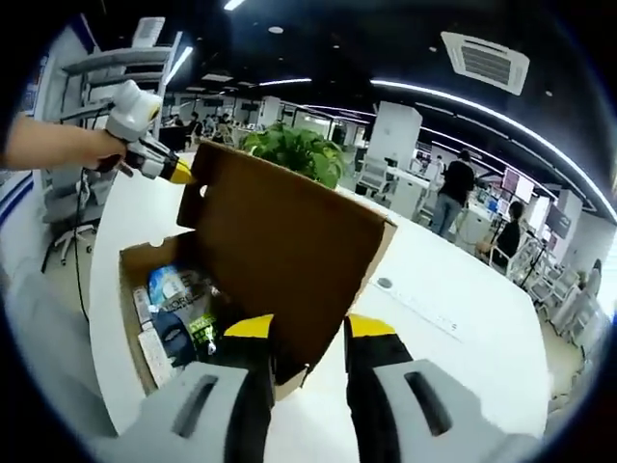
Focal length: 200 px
Could you check which is nearer to the camera, pixel x=438, y=245 or the white table at x=453, y=318?
Answer: That would be the white table at x=453, y=318.
Could you work out the distance between the brown cardboard shoe box at x=135, y=258 and the white table at x=453, y=318?
Answer: The distance is about 67.2 cm.
i need the depth for the brown cardboard shoe box at x=135, y=258
Answer: Its depth is about 24.5 cm.
What's the 3D distance pixel x=242, y=174 to pixel x=416, y=206?
Answer: Looks like 301.6 cm.
depth from camera for pixel x=200, y=311
Answer: About 22.4 cm.
Report the depth difference of pixel x=231, y=83 with respect to pixel x=242, y=174.
Answer: Approximately 477.0 cm.
